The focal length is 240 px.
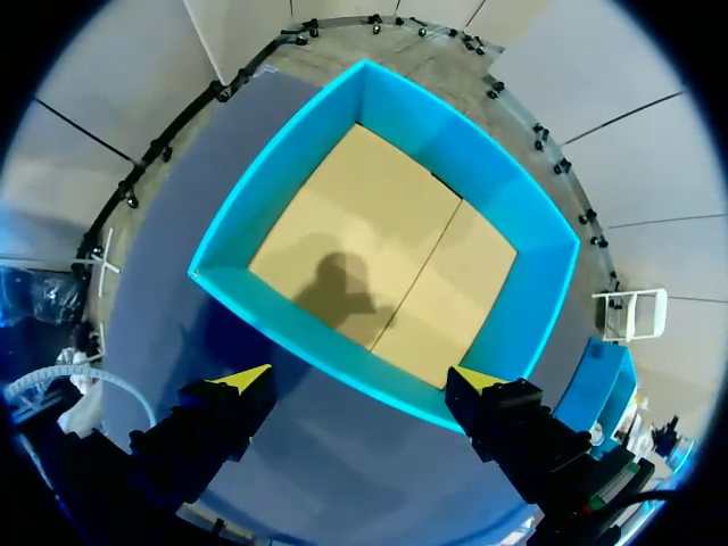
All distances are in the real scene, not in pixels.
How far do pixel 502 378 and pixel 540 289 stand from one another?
0.135m

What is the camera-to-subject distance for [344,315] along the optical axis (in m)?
0.332

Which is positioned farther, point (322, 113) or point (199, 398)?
point (322, 113)

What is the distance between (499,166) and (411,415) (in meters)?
0.394

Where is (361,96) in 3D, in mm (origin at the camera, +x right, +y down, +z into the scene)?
(-1, -245, 255)

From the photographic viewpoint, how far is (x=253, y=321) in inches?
7.26

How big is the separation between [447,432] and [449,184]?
0.437 meters

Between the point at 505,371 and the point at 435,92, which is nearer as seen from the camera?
the point at 505,371

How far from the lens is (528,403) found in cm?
6.0

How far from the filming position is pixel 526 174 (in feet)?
0.714

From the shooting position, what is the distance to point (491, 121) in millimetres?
1234

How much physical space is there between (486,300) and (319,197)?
309 mm

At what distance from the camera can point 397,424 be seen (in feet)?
1.145

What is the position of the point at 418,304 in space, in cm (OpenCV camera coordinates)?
(8.2, 3.8, 34.5)

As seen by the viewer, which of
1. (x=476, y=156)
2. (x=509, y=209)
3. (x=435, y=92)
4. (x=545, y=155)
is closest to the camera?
(x=476, y=156)

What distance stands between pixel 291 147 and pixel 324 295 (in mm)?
196

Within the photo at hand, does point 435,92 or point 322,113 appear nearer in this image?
point 322,113

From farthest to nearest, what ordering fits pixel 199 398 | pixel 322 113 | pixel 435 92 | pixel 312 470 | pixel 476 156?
pixel 435 92
pixel 312 470
pixel 476 156
pixel 322 113
pixel 199 398

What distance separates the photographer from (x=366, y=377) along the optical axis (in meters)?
0.223

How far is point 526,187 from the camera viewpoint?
9.13 inches

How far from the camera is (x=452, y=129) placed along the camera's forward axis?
23.0 centimetres

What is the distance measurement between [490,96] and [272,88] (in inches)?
70.14

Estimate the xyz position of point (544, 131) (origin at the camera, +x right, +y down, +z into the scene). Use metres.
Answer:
(1.443, -1.165, 1.215)
